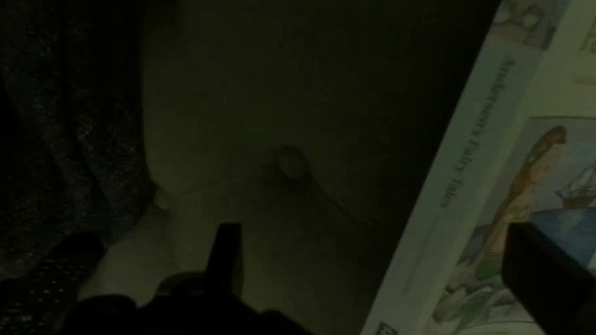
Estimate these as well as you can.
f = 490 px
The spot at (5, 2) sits 222 millimeters from the camera.
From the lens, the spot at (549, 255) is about 136 millimeters away.
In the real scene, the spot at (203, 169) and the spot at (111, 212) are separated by 92 millimeters, point to point.
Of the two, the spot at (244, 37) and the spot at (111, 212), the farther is the spot at (111, 212).
